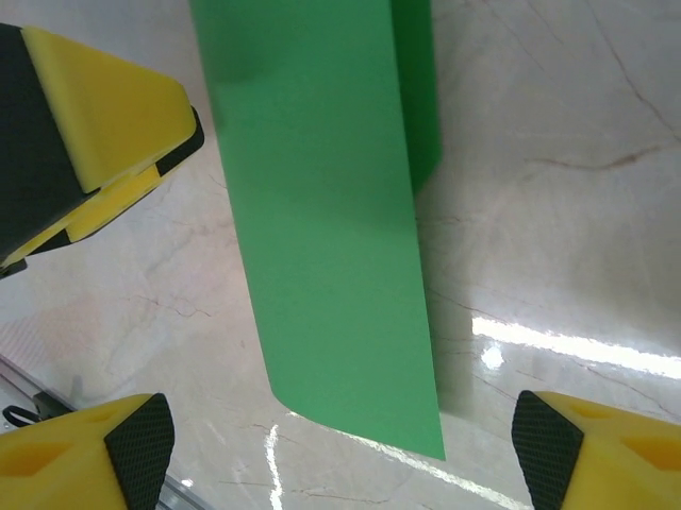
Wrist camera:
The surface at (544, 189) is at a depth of 4.6 in.
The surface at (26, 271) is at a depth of 15.4 in.
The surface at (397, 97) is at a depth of 4.9 in.
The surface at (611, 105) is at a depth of 4.0 in.
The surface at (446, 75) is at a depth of 4.8 in.
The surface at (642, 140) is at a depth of 3.9 in.
